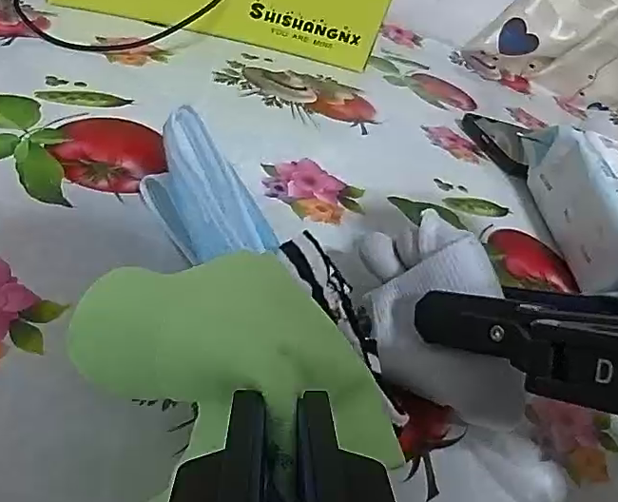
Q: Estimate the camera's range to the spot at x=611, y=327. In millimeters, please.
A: 136 millimeters.
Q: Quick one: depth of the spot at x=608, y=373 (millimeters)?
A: 125 millimeters.
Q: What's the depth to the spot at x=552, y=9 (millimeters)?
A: 596 millimeters.
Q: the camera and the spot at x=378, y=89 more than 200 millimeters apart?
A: Yes.
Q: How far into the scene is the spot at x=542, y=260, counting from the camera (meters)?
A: 0.339 meters.
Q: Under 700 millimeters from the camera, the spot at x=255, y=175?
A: Yes.
